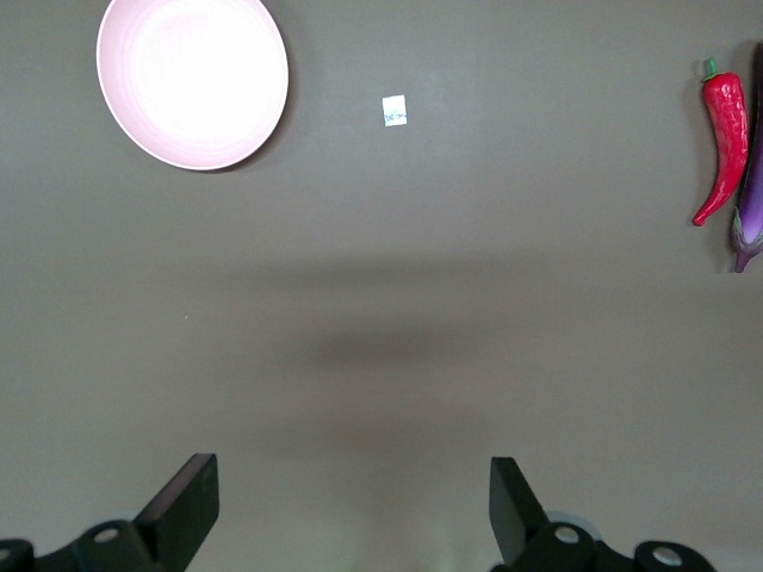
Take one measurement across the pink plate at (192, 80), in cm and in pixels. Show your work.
Physical size ≈ 19.8 cm
Opposite edges: (100, 85), (287, 85)
Size in the image = 287 - 100 = 187 px
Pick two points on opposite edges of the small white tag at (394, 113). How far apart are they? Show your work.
Physical size ≈ 3.1 cm
Opposite edges: (393, 95), (396, 125)
Size in the image = √((396 - 393)² + (125 - 95)²) = 30 px
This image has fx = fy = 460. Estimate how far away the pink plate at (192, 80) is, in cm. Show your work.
Distance = focal length · physical size / size in the image = 460 · 19.8 / 187 = 48.7 cm
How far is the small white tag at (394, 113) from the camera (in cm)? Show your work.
Distance = focal length · physical size / size in the image = 460 · 3.1 / 30 = 47.5 cm
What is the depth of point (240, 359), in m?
0.579
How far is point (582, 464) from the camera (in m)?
0.610
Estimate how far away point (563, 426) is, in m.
0.597
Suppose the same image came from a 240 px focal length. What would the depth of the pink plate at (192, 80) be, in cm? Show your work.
Distance = focal length · physical size / size in the image = 240 · 19.8 / 187 = 25.4 cm
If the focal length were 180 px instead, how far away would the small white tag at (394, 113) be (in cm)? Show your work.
Distance = focal length · physical size / size in the image = 180 · 3.1 / 30 = 18.6 cm
